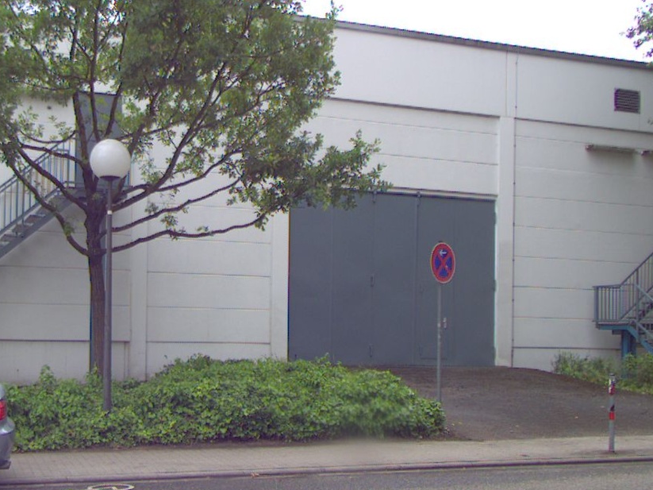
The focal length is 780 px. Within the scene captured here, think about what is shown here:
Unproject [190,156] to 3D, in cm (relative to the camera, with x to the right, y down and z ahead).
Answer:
(-259, -163, 1483)

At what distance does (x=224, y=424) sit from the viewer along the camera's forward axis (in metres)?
10.4

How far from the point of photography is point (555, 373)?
734 inches

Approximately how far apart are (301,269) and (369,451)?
30.5ft

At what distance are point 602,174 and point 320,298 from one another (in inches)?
352

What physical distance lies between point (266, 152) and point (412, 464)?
16.1ft

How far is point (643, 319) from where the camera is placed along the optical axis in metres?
21.3

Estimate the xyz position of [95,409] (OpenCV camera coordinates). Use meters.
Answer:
(-3.08, 2.11, 10.03)

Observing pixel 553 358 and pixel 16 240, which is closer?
pixel 16 240

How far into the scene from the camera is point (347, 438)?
431 inches

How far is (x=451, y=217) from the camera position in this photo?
21.0 metres

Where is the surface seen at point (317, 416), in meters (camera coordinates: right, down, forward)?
(-0.13, 2.32, 11.06)

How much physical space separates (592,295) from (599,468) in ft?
44.3

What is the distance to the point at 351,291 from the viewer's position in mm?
19557

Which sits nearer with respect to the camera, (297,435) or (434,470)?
(434,470)

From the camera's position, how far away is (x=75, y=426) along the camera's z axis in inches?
378

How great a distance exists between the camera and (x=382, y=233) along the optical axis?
20.1 meters

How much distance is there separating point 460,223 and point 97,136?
501 inches

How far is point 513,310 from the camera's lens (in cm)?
2170

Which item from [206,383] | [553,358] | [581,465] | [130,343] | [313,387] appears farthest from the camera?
[553,358]

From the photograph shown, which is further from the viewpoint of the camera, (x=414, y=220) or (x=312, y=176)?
(x=414, y=220)

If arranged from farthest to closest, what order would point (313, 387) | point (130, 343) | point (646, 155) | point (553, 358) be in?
point (646, 155)
point (553, 358)
point (130, 343)
point (313, 387)

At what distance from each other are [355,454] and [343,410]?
168 cm
